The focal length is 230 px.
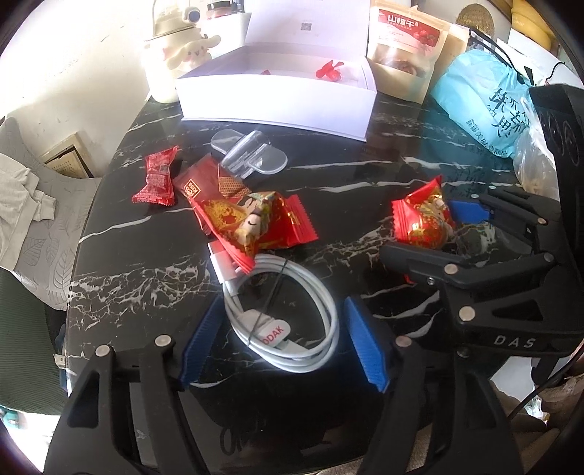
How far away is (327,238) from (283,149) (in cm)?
9.8

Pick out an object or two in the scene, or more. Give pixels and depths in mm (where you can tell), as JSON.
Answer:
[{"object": "clear plastic clip", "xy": [248, 154]}, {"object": "dark red wafer packet", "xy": [212, 183], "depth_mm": 143}, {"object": "coiled white cable", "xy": [288, 314]}, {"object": "small red candy packet", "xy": [157, 177], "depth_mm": 161}]

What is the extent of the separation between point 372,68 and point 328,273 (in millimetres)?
354

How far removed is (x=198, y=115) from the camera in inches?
8.78

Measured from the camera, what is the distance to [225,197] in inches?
5.56

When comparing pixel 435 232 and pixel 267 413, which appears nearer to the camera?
pixel 267 413

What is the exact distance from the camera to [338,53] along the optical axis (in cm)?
27.9

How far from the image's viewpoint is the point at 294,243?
0.121m

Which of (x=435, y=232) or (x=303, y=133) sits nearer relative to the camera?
(x=435, y=232)

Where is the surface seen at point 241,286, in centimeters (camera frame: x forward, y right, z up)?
(12.1, -2.4, -2.9)

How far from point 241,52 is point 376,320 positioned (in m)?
0.424

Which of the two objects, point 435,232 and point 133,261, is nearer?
point 435,232

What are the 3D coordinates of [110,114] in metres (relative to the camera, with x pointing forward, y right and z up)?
(0.470, -0.551, 0.381)

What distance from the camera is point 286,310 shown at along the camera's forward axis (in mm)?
118

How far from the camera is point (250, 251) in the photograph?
0.358 feet

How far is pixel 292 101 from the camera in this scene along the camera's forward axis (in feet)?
0.619

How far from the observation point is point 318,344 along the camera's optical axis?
108 mm

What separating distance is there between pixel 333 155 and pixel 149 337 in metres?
0.200
